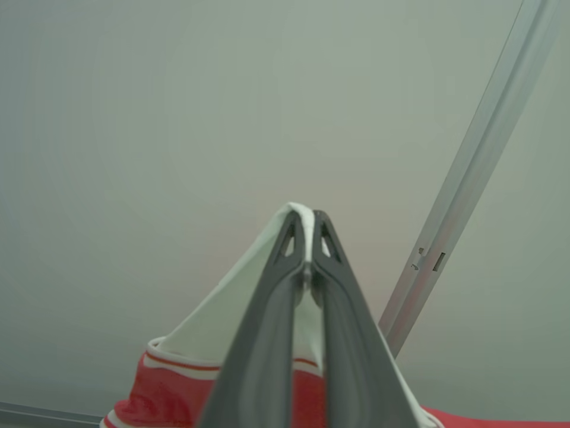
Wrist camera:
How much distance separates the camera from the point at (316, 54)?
33.3 cm
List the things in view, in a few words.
Gripper, red and white fabric, metal post, pale wall
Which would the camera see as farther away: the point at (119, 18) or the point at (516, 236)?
the point at (516, 236)
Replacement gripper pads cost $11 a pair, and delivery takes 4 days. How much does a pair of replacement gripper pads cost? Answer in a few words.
$11 a pair
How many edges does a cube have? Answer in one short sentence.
A cube has twelve edges.
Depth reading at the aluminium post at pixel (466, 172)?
40.8 cm
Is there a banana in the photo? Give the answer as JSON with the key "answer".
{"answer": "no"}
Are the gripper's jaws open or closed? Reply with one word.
Closed
